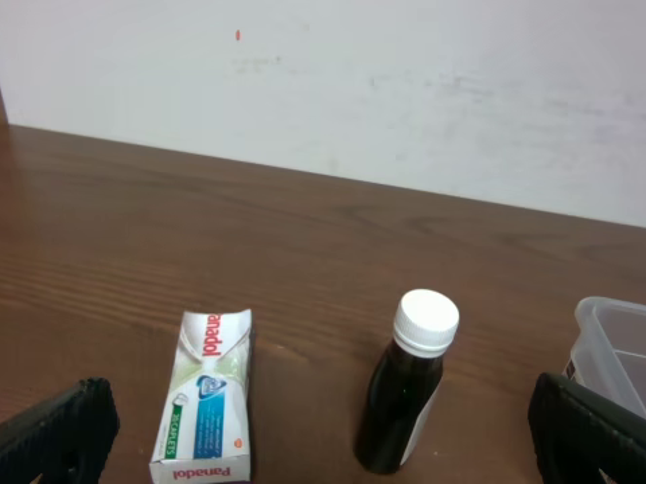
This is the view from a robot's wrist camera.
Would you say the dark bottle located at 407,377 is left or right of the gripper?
right
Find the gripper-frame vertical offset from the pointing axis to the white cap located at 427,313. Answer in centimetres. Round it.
down: 5
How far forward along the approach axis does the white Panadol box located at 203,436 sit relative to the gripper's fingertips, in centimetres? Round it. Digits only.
9
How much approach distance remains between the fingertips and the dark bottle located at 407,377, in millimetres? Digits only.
98
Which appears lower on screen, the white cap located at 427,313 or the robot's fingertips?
the robot's fingertips
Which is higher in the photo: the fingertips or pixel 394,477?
the fingertips
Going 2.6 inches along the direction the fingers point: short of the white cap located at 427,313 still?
yes
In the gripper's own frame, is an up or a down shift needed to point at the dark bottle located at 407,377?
down
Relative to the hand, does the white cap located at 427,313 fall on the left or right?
right
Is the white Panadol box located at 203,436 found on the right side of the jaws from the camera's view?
no
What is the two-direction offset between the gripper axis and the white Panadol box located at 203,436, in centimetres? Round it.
left: 6 and down: 12
